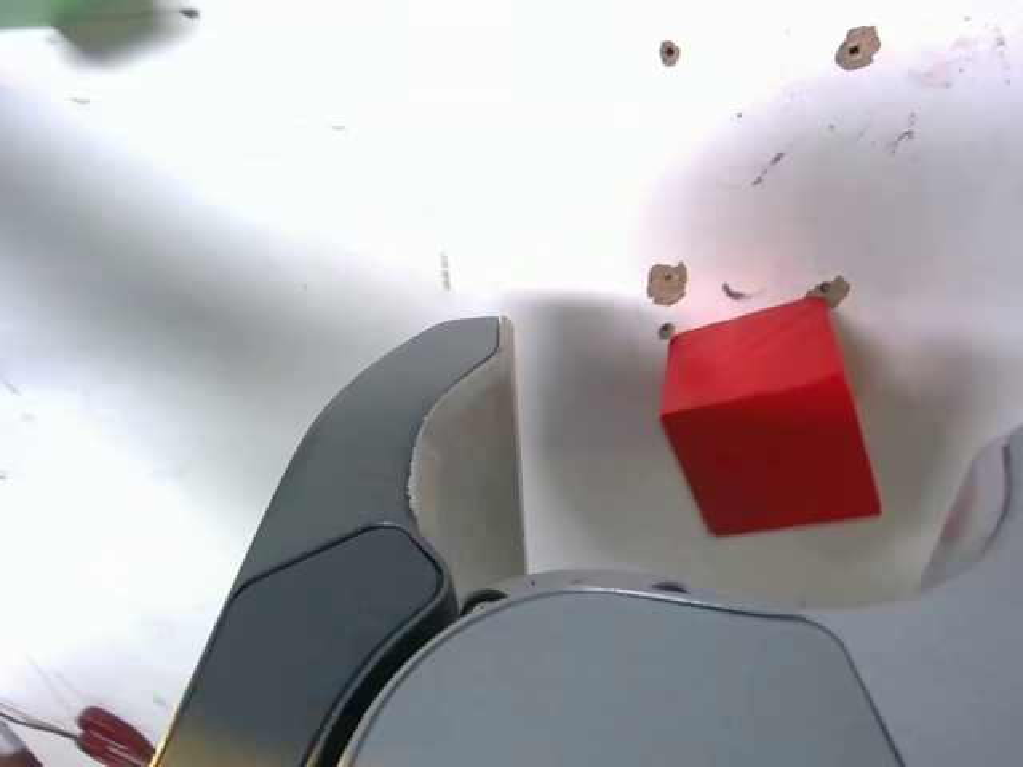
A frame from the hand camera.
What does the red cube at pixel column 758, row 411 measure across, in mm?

It's about 38 millimeters across.

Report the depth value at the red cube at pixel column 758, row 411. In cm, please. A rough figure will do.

14 centimeters, roughly.

